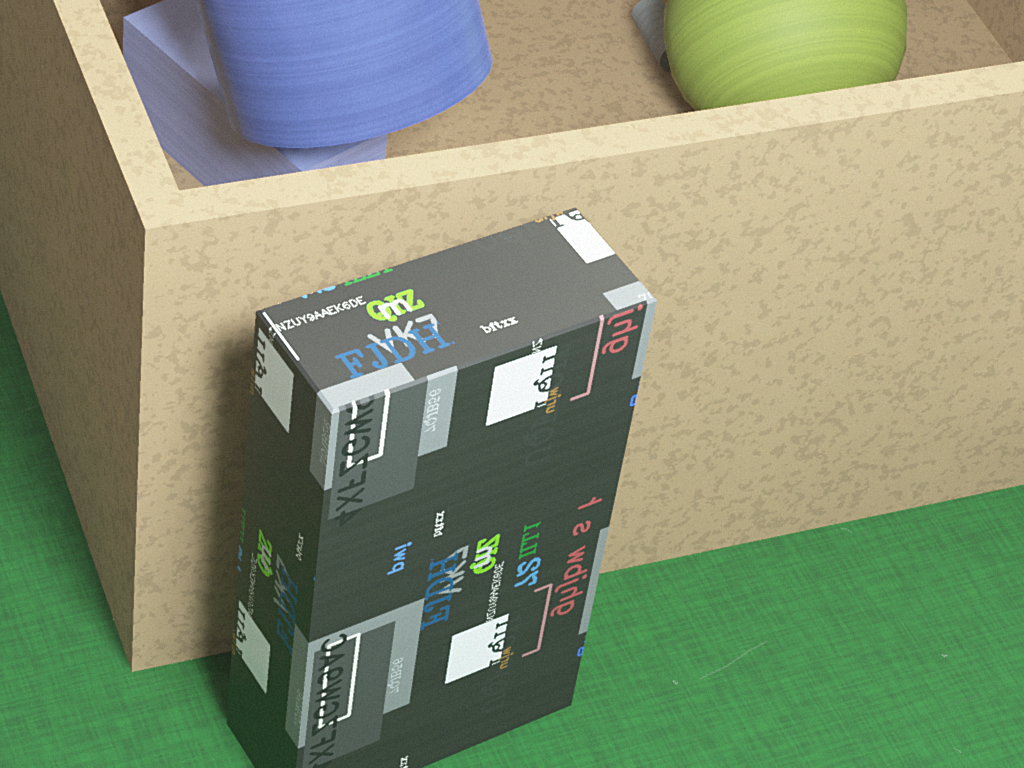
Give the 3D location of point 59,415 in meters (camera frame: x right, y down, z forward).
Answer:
(-0.135, 0.009, 0.824)

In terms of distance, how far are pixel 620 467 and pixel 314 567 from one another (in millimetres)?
91

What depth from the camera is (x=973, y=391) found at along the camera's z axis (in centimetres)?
83.4

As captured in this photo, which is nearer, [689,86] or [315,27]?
[315,27]

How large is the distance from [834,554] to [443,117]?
8.89 inches

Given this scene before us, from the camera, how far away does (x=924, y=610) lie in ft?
2.75

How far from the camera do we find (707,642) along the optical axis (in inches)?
32.19

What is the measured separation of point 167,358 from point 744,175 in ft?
0.52

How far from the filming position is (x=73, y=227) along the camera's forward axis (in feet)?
2.47

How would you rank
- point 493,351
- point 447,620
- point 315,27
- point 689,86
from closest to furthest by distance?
point 493,351 → point 447,620 → point 315,27 → point 689,86

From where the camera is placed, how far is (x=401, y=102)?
84.1 cm

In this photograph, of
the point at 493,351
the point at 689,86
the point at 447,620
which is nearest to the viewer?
the point at 493,351

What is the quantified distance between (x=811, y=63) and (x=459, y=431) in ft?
0.97

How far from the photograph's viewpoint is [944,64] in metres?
1.02

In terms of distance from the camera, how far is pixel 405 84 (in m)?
0.84

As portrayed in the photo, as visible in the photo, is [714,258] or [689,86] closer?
[714,258]

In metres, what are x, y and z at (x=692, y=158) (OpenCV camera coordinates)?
(0.047, -0.058, 0.716)

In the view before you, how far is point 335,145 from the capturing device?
88.8 centimetres

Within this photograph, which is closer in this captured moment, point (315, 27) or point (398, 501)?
point (398, 501)

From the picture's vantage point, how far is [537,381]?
0.68 meters

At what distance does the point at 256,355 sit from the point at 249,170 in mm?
242

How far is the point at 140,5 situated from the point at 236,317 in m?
0.32

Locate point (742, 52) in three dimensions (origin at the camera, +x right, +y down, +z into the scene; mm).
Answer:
(77, -111, 923)
